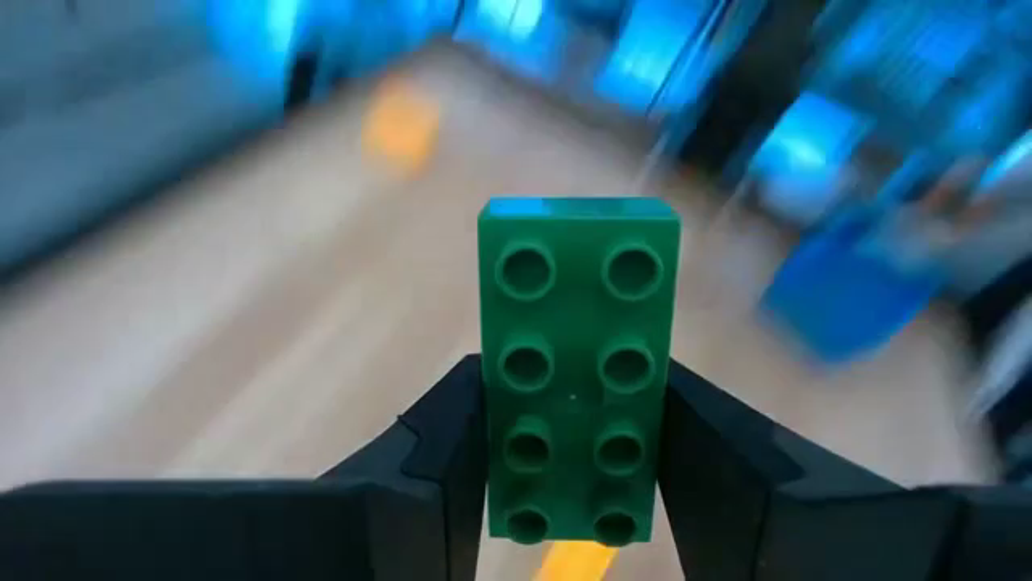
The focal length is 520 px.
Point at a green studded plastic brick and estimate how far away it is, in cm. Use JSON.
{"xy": [578, 252], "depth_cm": 8.3}
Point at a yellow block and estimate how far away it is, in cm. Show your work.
Pixel: (403, 120)
Endpoints: (369, 110), (436, 142)
Apparent size = √((436 - 369)² + (142 - 110)²) = 74 px
Physical size ≈ 7.0 cm
Depth = focal length · physical size / apparent size = 520 · 7.0 / 74 = 49.2 cm
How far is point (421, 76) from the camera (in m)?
0.554
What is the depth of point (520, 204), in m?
0.091
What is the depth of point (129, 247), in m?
0.344
